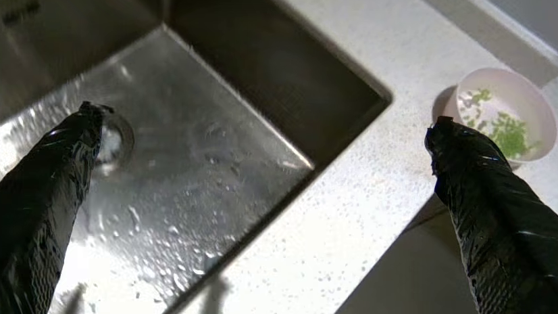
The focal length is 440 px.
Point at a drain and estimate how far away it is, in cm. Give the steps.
Location: (117, 133)
Endpoints: (111, 172), (121, 117)
Apparent size = sqrt((121 - 111)^2 + (172 - 117)^2) = 56 px
Physical size: about 9.0 cm
Distance from the camera = focal length * physical size / apparent size = 440 * 9.0 / 56 = 70.7 cm
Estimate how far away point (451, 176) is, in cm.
11.6
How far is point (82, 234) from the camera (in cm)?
61.4
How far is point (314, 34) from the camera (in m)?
0.545
